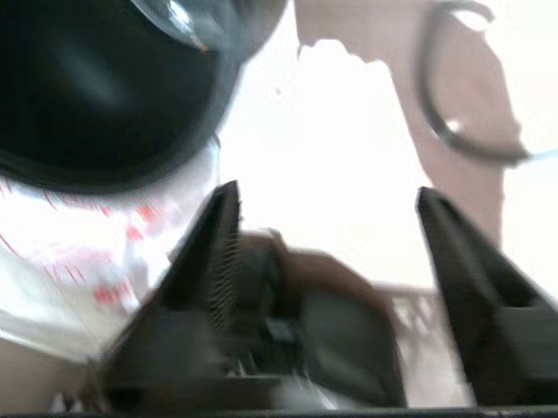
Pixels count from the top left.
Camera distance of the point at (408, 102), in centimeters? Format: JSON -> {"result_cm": 44.9}
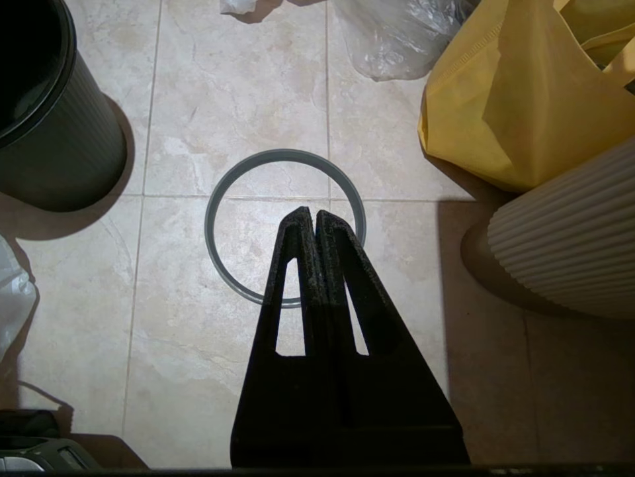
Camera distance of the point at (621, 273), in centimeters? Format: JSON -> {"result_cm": 44.0}
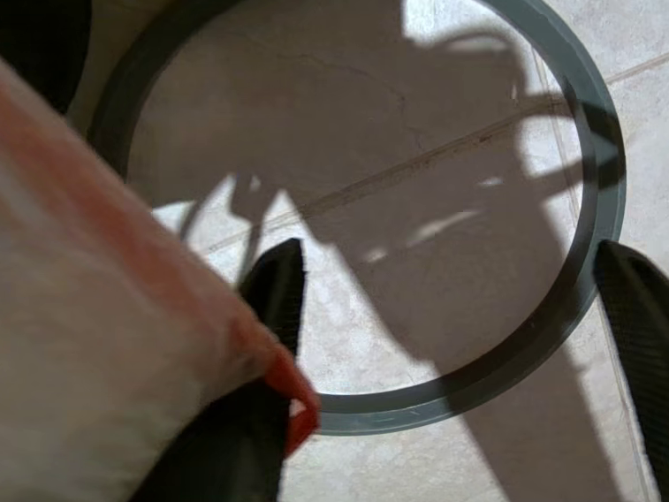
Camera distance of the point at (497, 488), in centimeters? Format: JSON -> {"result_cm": 38.9}
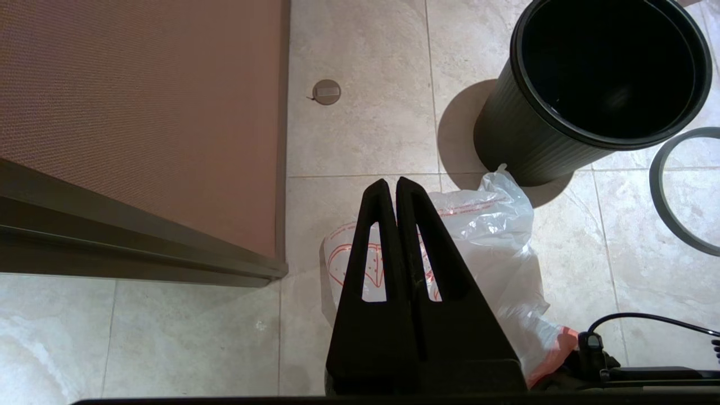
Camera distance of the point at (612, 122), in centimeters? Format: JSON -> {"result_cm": 59.4}
